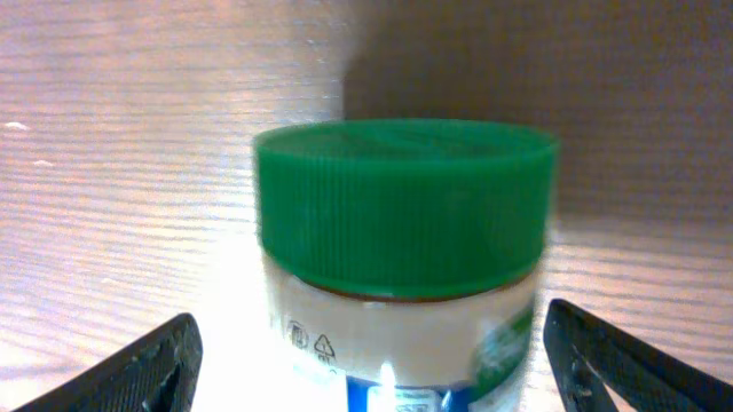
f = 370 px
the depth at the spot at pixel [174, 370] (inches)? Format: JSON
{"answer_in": 3.2}
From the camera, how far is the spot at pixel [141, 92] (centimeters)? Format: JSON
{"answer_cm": 13.4}
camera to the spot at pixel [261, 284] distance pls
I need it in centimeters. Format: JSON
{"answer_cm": 14.9}
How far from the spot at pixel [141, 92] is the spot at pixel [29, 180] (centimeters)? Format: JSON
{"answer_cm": 7.7}
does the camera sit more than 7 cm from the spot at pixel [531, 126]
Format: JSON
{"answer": true}
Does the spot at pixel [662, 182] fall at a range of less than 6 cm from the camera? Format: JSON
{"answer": false}
